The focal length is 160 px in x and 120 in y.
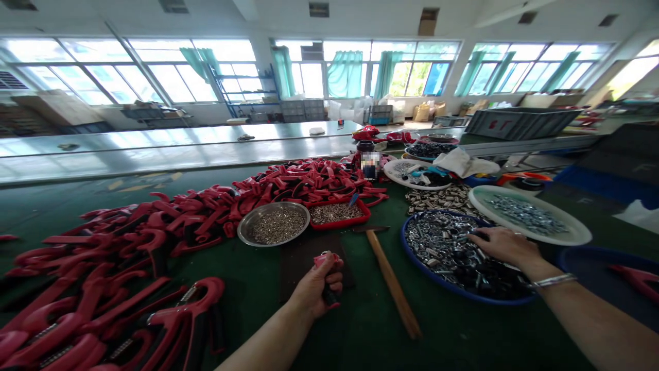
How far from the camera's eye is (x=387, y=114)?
508.1cm

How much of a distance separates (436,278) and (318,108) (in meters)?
5.80

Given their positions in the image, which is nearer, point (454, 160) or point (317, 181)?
point (317, 181)

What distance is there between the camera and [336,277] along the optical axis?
29.2 centimetres

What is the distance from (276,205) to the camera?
1.555 feet

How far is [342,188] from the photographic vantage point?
0.58m

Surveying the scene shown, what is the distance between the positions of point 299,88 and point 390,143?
4.91m

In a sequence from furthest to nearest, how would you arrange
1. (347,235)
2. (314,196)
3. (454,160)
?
(454,160), (314,196), (347,235)

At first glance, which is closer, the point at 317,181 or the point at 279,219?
the point at 279,219

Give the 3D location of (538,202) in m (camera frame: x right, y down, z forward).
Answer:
(0.692, 0.066, 0.540)

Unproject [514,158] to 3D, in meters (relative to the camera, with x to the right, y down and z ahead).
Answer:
(2.943, -0.638, 2.602)

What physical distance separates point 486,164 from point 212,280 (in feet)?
3.26

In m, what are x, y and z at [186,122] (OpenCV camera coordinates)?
(-4.339, -2.512, 4.671)

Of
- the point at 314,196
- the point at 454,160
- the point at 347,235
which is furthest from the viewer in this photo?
the point at 454,160

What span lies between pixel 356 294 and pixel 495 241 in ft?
1.03

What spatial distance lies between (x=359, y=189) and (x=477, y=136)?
159.8 cm

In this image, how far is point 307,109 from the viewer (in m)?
4.81

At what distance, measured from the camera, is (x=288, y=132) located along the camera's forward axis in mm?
5731

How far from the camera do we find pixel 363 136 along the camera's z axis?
49.76 inches

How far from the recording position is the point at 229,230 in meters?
0.43

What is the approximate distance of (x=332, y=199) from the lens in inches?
20.88

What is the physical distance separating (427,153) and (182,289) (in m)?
1.01

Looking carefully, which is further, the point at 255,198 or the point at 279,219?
the point at 255,198
